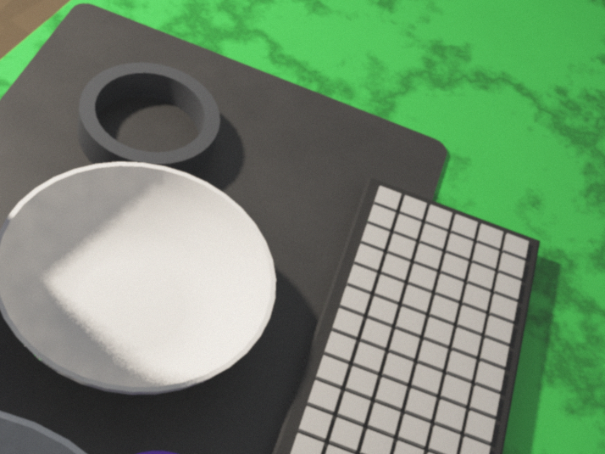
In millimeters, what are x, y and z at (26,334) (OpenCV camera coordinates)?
(-156, 61, 596)

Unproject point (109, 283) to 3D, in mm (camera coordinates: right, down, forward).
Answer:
(-120, 35, 658)

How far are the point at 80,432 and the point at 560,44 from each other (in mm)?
556

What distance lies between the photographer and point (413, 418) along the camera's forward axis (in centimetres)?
63.1

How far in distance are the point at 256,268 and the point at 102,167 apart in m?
0.116

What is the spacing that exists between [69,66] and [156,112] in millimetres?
74

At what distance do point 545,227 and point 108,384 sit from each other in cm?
36.4

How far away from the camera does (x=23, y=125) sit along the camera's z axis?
729 millimetres

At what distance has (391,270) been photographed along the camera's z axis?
2.292 feet

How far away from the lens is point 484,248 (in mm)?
729

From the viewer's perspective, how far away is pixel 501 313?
2.285 feet

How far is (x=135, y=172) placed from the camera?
2.212 ft

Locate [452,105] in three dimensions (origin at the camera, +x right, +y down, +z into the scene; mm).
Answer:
(119, -97, 846)

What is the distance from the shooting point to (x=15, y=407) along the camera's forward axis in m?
0.596

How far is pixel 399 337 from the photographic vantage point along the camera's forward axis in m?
0.666

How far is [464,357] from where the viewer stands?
0.667 m

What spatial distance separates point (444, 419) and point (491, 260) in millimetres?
135
